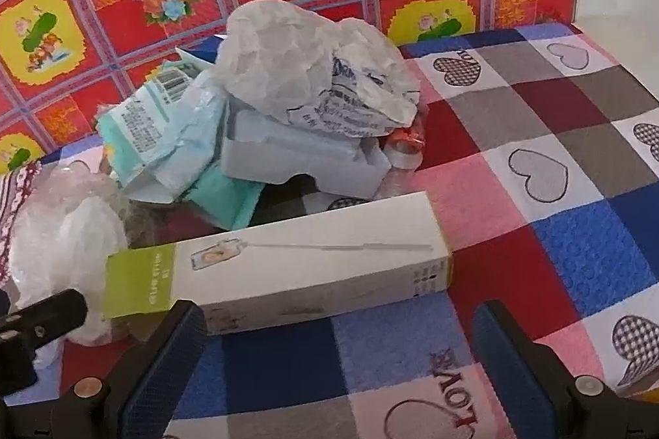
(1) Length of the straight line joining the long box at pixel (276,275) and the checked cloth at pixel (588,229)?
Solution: About 21.7 centimetres, straight-line.
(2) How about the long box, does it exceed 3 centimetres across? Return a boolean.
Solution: true
